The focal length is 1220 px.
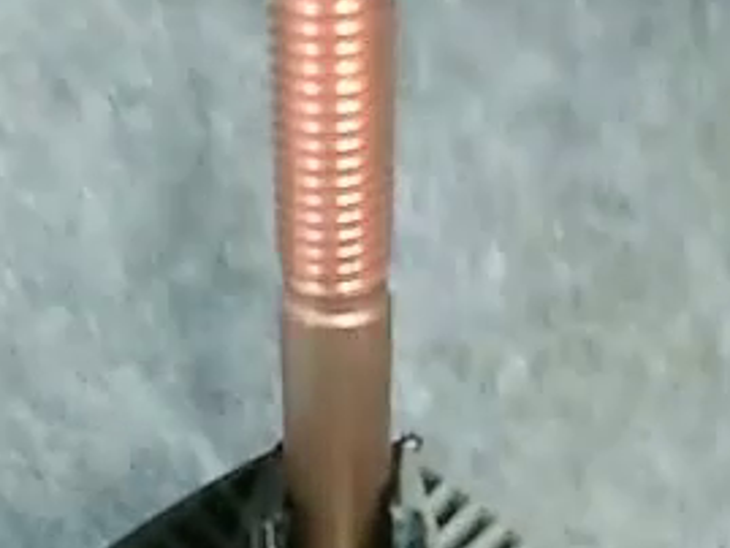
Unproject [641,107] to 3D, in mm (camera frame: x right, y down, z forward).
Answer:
(32, -20, 144)

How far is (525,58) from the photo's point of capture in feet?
0.468

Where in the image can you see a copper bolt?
(329, 269)

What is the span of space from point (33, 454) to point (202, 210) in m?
0.042

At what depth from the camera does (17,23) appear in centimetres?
14.4

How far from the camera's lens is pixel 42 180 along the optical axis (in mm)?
151

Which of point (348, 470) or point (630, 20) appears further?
point (630, 20)

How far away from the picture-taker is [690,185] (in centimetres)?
14.6

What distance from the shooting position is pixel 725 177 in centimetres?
14.6

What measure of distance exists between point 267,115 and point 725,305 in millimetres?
61

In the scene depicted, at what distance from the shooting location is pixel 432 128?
0.479ft

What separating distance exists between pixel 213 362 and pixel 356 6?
71 millimetres

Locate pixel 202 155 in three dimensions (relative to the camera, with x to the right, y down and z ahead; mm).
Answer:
(-20, -14, 149)

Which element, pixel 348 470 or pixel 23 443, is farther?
pixel 23 443

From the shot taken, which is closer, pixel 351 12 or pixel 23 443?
pixel 351 12

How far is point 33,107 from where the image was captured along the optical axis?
148 mm

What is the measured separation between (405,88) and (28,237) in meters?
0.051

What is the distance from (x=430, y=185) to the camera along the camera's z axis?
5.84 inches
